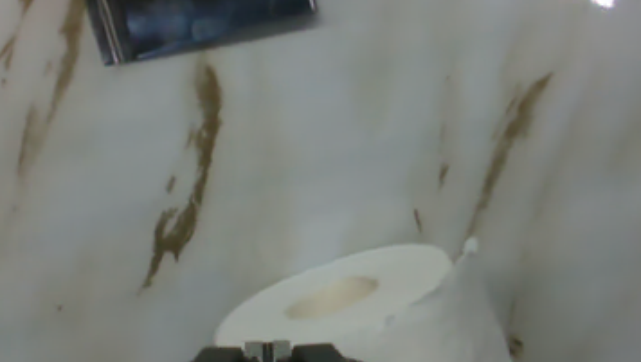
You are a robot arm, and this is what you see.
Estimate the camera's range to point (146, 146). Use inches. approx. 15.0 in
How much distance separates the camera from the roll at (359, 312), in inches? approx. 12.3 in
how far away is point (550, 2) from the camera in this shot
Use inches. approx. 14.8 in
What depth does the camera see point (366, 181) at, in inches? approx. 15.2 in
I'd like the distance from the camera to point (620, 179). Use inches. approx. 15.4 in
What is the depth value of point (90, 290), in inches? approx. 15.4 in
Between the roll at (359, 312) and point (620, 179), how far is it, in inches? approx. 6.2 in
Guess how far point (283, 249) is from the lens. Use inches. approx. 15.4 in
